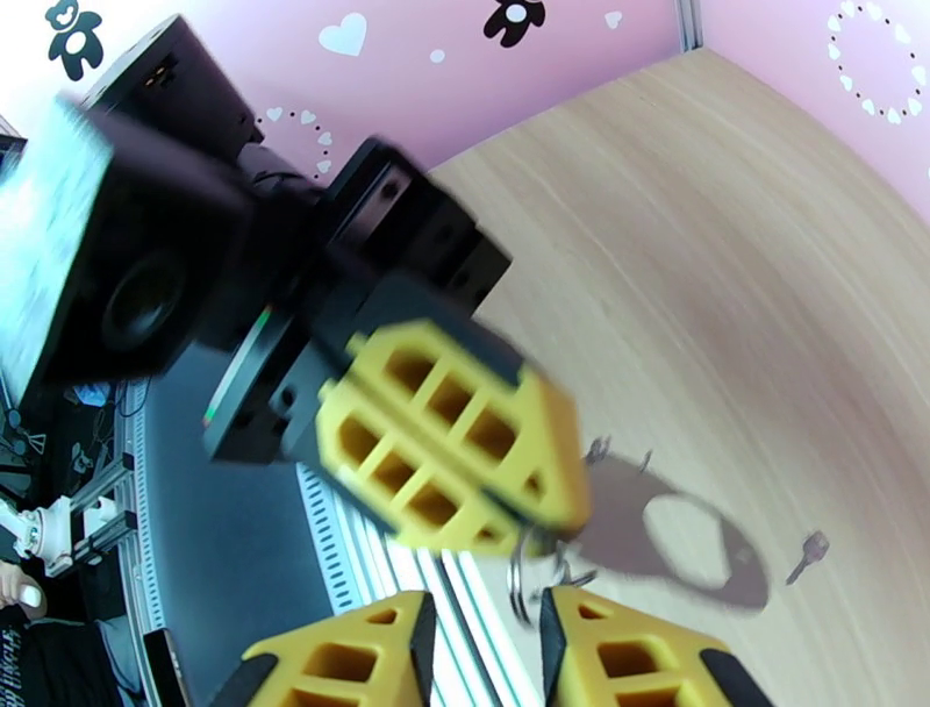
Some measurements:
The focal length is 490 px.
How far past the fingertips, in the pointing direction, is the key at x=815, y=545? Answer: 0.161 meters in the pointing direction.
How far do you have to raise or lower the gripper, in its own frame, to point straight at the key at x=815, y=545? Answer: The gripper should go 0.208 meters down.
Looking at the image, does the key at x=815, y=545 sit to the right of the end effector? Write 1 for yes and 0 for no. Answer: 1
